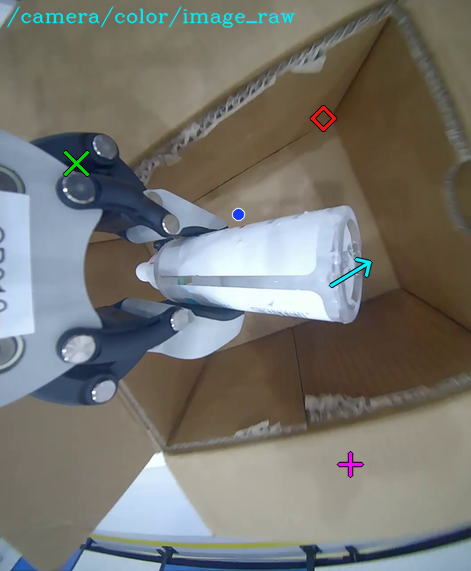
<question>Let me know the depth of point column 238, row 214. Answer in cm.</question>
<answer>27.8 cm.</answer>
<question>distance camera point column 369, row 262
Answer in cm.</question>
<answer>25.9 cm.</answer>
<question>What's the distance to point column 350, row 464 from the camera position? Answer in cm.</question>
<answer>15.5 cm.</answer>
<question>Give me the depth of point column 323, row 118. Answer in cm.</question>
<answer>21.4 cm.</answer>
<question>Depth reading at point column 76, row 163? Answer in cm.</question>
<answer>6.4 cm.</answer>
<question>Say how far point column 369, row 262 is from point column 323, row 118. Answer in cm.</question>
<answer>16.9 cm.</answer>
